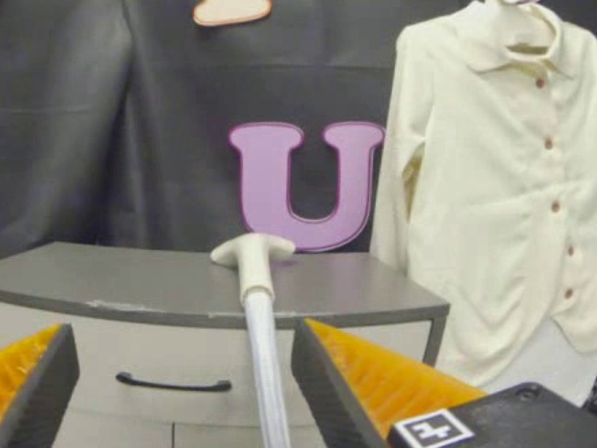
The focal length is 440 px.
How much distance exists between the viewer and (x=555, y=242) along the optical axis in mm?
562

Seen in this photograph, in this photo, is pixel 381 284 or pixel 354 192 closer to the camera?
pixel 381 284

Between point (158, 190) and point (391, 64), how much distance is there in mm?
571

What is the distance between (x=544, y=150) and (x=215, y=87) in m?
0.64

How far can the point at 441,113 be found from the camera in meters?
0.56

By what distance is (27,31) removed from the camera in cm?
58.3

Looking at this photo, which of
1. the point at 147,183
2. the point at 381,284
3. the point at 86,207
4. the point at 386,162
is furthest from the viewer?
the point at 147,183

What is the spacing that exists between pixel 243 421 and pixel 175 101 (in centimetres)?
70.9

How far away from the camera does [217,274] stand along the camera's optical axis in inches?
21.15

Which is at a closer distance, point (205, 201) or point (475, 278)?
point (475, 278)

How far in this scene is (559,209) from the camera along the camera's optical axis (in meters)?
0.57

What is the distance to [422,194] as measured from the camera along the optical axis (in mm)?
558

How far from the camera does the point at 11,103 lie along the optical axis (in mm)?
577

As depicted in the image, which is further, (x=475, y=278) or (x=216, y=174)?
(x=216, y=174)

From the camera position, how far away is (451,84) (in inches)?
21.93

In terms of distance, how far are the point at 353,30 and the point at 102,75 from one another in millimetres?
529

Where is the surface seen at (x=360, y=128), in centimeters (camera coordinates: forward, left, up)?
(86.7, -12.8, 21.2)

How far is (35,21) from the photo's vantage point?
596 mm

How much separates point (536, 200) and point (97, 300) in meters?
0.56

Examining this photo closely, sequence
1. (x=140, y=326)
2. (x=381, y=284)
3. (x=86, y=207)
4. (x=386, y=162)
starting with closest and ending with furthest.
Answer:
(x=140, y=326), (x=381, y=284), (x=386, y=162), (x=86, y=207)

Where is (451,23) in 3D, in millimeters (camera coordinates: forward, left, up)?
(571, -244, 318)

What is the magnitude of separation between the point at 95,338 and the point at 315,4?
0.83m

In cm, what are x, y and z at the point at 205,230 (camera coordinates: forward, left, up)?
(91.1, 19.1, -1.6)
